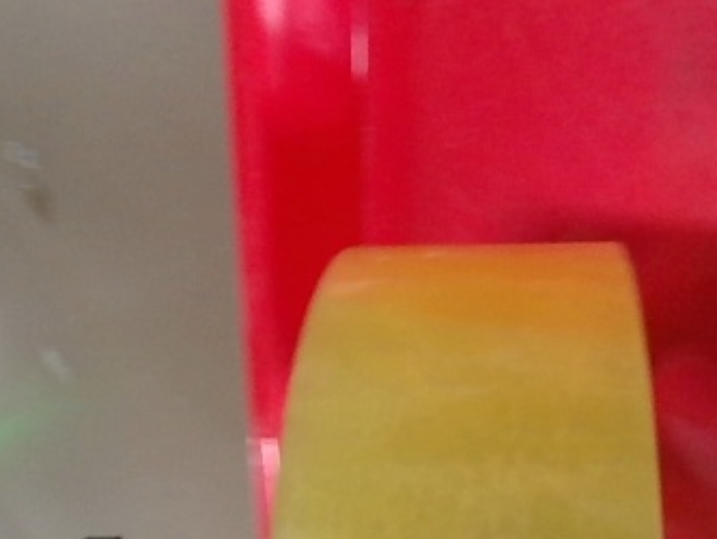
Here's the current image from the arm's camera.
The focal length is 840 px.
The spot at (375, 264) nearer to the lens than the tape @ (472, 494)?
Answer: No
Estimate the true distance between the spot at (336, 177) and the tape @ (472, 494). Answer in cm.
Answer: 14
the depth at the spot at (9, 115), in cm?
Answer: 46
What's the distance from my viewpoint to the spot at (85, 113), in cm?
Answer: 38
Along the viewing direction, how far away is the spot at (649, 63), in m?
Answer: 0.16
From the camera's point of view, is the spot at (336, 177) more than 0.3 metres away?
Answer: No
